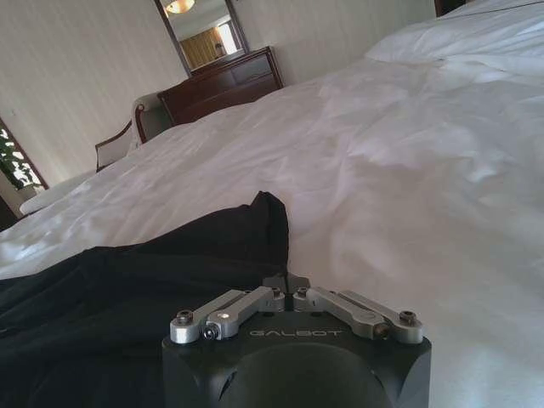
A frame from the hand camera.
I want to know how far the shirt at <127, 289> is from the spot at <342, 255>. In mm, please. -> Around 202 millimeters.
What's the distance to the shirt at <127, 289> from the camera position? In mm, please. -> Around 314 millimeters.
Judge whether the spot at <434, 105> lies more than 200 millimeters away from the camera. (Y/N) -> Y.
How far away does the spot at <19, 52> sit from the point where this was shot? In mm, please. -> Around 3577 millimeters.
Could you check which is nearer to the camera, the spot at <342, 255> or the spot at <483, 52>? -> The spot at <342, 255>.
